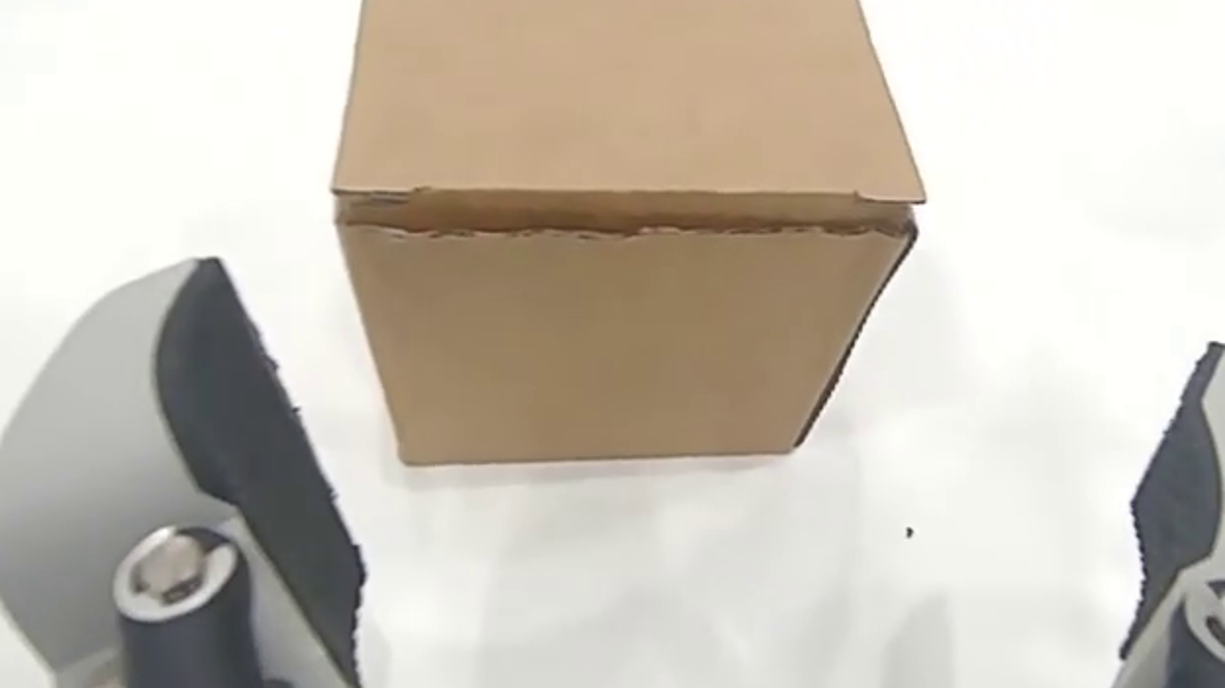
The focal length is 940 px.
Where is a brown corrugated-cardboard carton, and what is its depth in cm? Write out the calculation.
Position in the image: (630, 189)
Edge pixels: (338, 157), (919, 200)
Size in the image = sqrt((919 - 338)**2 + (200 - 157)**2) = 583 px
Real size ~ 8.0 cm
Depth = focal length * real size / size in the image = 940 * 8.0 / 583 = 12.9 cm
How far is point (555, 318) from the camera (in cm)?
14.8
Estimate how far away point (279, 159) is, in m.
0.225
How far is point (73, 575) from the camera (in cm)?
7.6
